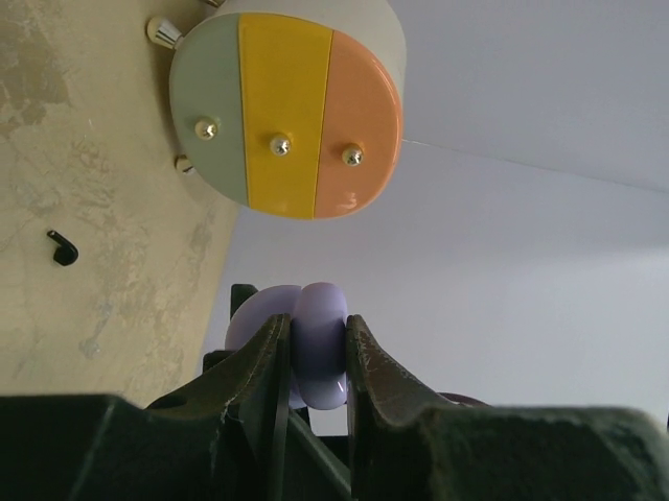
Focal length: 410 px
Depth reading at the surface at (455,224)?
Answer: 0.81 m
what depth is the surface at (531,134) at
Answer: 0.73 m
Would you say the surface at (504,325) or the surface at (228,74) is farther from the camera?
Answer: the surface at (504,325)
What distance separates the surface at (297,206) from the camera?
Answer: 0.48 m
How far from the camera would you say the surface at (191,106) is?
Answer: 0.40 m
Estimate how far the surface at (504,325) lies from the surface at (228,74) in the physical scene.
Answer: 0.66 m
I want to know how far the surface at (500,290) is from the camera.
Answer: 0.79 m
